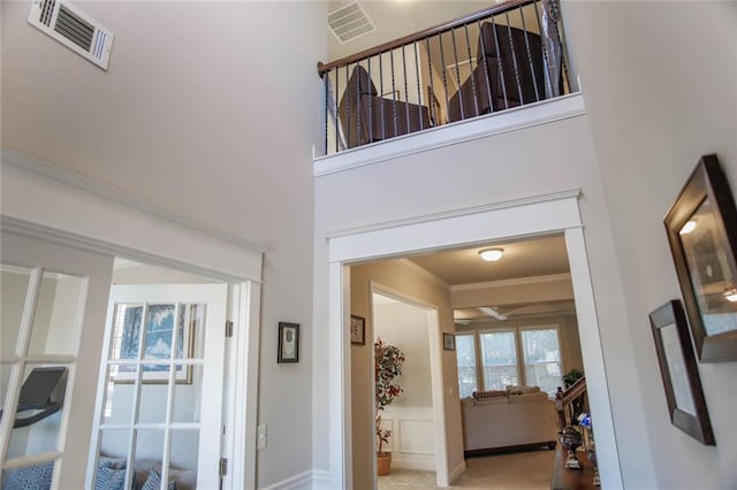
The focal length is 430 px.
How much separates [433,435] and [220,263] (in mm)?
5217

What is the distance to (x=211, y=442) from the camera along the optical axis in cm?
244

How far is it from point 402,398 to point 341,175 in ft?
15.2

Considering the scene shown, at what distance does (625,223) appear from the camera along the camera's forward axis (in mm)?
2008

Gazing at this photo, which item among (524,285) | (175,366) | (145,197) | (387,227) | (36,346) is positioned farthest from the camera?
(524,285)

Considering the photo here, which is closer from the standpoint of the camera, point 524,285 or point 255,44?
point 255,44

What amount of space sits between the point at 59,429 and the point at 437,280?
505 cm

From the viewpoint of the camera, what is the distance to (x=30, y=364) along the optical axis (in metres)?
1.64

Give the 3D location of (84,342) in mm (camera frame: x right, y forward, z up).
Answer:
(-1194, 1817, -409)

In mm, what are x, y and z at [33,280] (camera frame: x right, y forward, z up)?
(-1287, 1663, -135)

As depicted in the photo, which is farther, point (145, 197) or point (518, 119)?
point (518, 119)

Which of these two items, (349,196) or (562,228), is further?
(349,196)

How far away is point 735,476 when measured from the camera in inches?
43.4

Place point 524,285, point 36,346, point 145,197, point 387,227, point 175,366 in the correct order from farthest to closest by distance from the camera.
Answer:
point 524,285
point 387,227
point 175,366
point 145,197
point 36,346

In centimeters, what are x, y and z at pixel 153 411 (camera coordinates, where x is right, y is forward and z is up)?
(-125, 251, -96)

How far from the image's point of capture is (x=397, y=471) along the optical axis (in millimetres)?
6410

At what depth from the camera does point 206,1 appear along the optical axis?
8.84 ft

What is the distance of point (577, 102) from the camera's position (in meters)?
2.67

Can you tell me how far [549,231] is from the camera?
2.57 metres

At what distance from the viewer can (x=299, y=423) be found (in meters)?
2.87

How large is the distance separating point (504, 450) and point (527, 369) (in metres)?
4.04

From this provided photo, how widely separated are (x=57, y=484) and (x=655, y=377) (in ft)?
8.08

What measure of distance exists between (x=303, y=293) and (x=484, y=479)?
4.53 m
